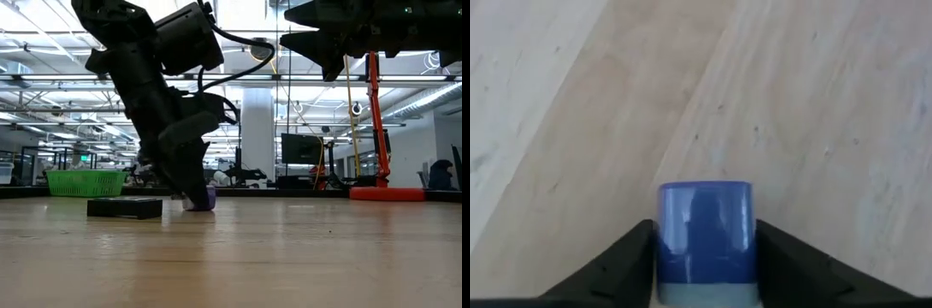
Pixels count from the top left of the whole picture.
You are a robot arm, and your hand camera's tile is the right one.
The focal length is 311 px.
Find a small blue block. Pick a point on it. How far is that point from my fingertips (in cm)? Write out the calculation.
Where the fingertips would meet: at (699, 229), depth ≈ 11.0 cm
Small blue block: at (706, 243), depth ≈ 8.6 cm
Ahead = object depth - fingertip depth = 8.6 - 11.0 = -2.4 cm
Right of the fingertips ≈ 0.0 cm
Down from the fingertips ≈ 0.0 cm
Straight-line distance = √(ahead² + right² + down²) = √((-2.4)² + 0.0² + 0.0²) = 2.4 cm
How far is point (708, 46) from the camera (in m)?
0.12
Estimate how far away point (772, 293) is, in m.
0.09
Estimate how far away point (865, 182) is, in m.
0.12
